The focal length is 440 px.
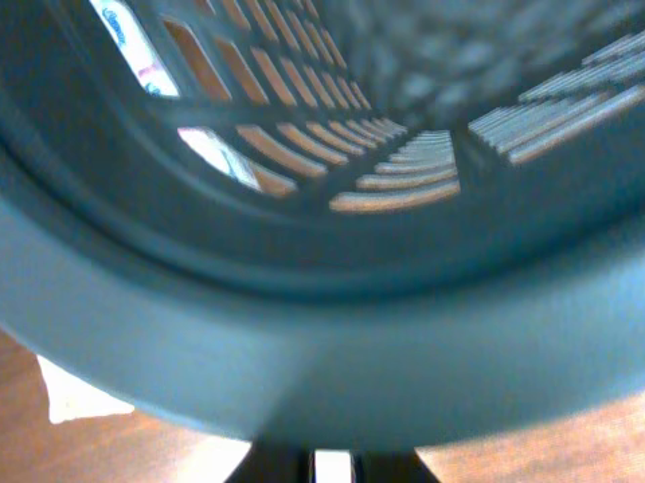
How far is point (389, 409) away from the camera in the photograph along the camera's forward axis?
0.061 metres

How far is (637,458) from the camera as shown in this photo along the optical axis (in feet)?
0.986

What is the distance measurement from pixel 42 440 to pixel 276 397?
54.3 centimetres

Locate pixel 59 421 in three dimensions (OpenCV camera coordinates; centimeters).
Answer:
(-27.2, 18.8, 46.7)

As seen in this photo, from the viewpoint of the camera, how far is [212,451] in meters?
0.414

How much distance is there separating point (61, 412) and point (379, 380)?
0.514m

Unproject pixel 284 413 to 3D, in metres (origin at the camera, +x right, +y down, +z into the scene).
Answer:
(-0.005, 0.025, 0.064)

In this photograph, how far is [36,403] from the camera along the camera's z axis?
18.58 inches

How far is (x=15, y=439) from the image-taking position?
0.493m

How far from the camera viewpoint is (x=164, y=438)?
0.429 metres

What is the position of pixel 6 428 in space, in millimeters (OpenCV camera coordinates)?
(-344, 204, 494)

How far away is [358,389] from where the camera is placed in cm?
6.1

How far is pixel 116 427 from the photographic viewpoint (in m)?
0.445

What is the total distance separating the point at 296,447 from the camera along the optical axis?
0.065 meters
